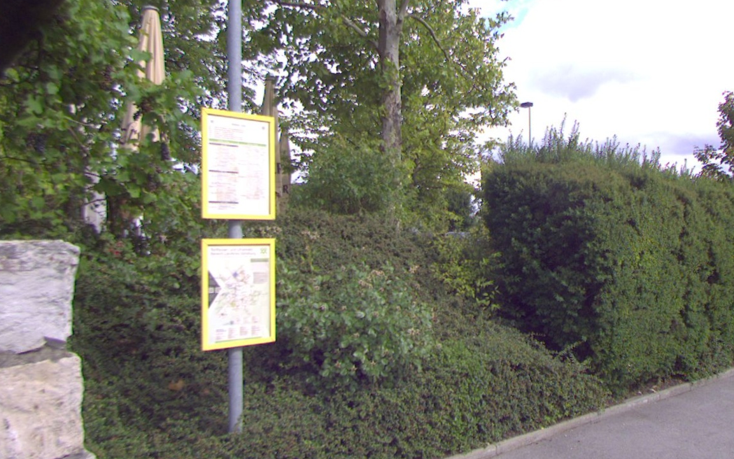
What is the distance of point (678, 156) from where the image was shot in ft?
23.5

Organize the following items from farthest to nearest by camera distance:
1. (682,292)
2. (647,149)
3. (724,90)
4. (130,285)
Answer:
(724,90), (647,149), (682,292), (130,285)

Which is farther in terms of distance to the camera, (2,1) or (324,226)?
(324,226)

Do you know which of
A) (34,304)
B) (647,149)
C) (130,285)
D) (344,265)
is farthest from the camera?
(647,149)

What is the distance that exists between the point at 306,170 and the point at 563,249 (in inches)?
96.9

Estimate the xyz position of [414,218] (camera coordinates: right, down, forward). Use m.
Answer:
(0.48, -0.11, 6.15)

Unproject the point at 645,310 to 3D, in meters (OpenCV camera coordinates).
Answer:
(2.14, 0.60, 4.64)

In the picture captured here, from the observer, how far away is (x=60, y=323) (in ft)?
11.1

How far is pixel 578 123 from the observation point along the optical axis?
516 cm

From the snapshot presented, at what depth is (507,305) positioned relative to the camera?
5.05 metres

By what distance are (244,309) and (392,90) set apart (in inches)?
263

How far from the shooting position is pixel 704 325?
17.5 ft

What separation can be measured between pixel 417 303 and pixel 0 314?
2.36 m

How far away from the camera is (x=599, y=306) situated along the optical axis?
14.4ft

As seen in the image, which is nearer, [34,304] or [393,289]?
[34,304]

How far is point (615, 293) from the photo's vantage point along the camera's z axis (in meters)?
4.41

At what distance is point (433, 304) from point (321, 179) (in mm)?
1860

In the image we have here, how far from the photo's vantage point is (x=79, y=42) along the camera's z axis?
3.79 m

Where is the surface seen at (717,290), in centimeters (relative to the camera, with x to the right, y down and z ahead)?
(321, 54, 547)

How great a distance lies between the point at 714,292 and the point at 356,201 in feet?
11.0

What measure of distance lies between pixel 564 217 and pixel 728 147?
1898cm

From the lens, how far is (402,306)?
435 centimetres

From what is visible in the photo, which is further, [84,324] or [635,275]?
[635,275]
